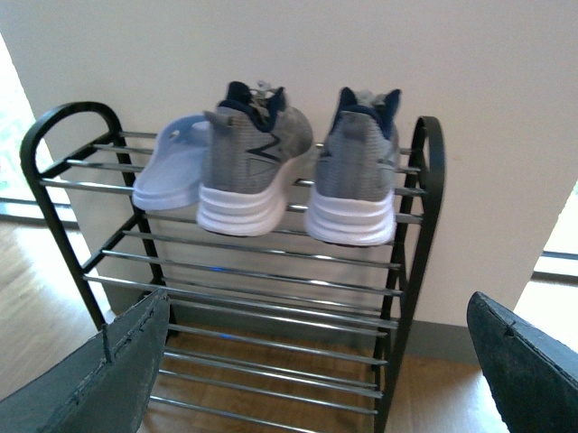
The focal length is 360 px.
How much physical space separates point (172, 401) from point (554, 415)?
2.695 ft

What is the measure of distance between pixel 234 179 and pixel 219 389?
2.025 feet

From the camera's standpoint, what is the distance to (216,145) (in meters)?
0.328

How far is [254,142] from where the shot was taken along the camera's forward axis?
12.80 inches

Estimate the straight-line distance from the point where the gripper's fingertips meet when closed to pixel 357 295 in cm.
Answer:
67.3

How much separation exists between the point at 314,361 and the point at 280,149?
2.086 feet

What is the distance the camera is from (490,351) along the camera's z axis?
0.088 meters

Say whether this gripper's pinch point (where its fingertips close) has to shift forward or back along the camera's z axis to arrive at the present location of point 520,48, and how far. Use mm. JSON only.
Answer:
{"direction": "forward", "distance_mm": 353}

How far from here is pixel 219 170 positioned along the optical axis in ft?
1.087

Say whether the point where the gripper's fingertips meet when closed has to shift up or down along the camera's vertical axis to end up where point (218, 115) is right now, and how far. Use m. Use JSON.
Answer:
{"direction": "up", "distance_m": 0.117}

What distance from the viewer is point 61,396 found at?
0.061 metres

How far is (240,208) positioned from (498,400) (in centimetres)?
27.5

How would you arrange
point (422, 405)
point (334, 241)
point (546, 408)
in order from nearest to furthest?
1. point (546, 408)
2. point (334, 241)
3. point (422, 405)

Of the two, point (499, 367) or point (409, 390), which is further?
point (409, 390)

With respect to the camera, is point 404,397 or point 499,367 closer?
point 499,367

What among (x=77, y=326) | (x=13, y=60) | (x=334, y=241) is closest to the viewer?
(x=334, y=241)

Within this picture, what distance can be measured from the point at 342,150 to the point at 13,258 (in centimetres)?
131.2

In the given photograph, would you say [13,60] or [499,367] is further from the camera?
[13,60]

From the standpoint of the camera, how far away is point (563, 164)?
521 mm

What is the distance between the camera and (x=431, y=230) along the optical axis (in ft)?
1.097

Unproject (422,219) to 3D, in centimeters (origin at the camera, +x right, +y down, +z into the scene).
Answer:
(12.5, -0.1, 33.8)

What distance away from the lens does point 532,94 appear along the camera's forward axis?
1.574ft

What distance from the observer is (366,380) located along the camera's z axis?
797 millimetres

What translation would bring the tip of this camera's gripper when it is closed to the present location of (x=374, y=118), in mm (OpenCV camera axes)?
(63, -108, 200)

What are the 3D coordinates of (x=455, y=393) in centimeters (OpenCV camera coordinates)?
(35.2, 36.6, 75.3)

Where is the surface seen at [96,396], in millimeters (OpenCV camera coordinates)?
(-36, 33, 67)

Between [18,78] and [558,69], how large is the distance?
2.662 feet
